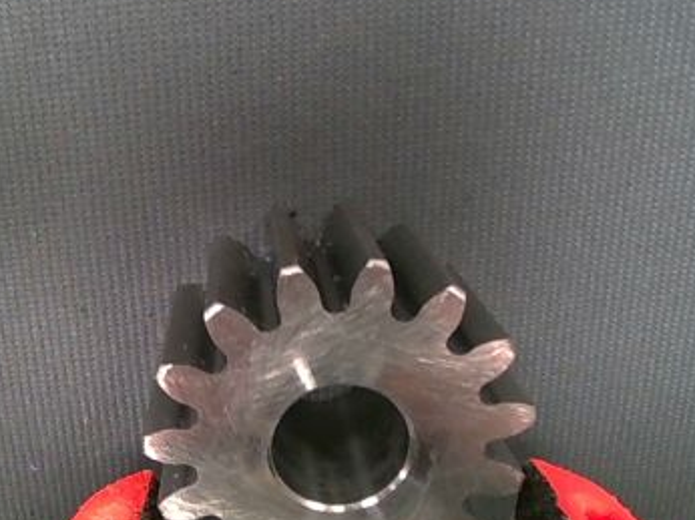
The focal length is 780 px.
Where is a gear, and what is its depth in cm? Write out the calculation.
Location: (324, 372)
Edges: (160, 369), (489, 443)
Size in the image = sqrt((489 - 160)^2 + (443 - 369)^2) = 337 px
True size: about 3.6 cm
Depth = focal length * true size / size in the image = 780 * 3.6 / 337 = 8.3 cm
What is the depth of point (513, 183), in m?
0.097
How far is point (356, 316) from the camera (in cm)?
7.6
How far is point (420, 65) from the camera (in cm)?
9.1
